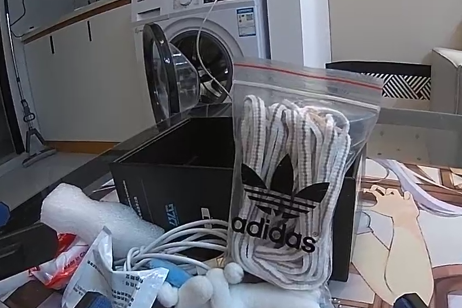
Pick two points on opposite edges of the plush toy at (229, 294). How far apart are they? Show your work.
Actual size ≈ 8.8 cm
Endpoints: (160, 291), (321, 298)
Size in pixels = √((321 - 160)² + (298 - 291)²) = 161 px
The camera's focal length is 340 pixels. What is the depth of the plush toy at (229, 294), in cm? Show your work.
Depth = focal length · actual size / size in pixels = 340 · 8.8 / 161 = 18.6 cm
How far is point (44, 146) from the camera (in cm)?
205.5
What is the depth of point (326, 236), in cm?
16.5
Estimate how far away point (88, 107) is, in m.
1.78
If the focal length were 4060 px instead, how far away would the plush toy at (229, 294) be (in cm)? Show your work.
Depth = focal length · actual size / size in pixels = 4060 · 8.8 / 161 = 221.9 cm
